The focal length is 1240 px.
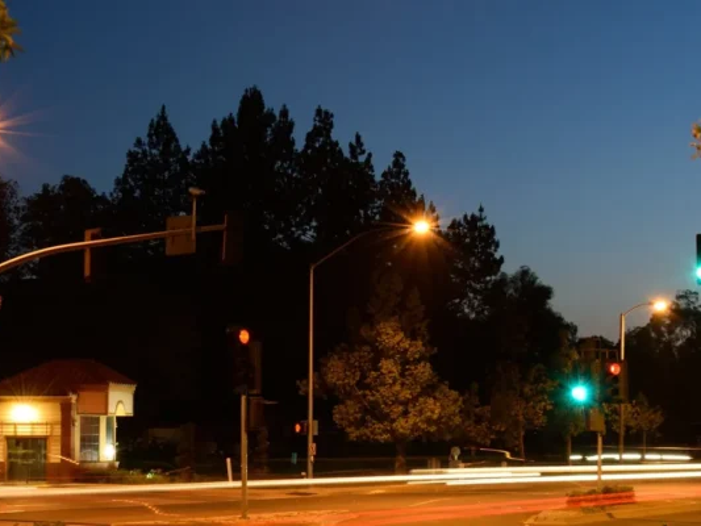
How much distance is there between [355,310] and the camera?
51046mm

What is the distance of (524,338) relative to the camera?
6023 centimetres

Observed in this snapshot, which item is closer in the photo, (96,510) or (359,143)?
(96,510)

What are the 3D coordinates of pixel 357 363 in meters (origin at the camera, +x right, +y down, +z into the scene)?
(0.27, 4.01, 49.53)

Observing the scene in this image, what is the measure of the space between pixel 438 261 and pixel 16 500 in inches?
1136

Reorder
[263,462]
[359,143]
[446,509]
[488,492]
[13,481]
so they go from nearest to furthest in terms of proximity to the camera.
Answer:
[446,509]
[488,492]
[13,481]
[263,462]
[359,143]

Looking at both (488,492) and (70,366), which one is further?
(70,366)

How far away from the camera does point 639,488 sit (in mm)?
38928

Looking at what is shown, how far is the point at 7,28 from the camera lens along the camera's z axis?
36.9ft

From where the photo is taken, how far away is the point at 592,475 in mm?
45208

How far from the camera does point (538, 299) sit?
6867 centimetres

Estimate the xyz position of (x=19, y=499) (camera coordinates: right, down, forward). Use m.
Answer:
(-8.84, 6.33, 34.28)

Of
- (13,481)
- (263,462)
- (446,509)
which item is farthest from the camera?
(263,462)

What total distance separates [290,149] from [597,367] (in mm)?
34289

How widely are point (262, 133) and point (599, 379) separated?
35.4m

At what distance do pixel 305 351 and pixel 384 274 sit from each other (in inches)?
313

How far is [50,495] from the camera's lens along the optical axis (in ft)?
116

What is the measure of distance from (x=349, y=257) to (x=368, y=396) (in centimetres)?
1051

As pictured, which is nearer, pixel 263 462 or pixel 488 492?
pixel 488 492

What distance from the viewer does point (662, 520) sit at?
24.9m

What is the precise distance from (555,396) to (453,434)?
39.0ft

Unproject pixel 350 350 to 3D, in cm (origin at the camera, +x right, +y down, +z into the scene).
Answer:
(1, 360, 5116)

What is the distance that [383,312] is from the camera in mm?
49335
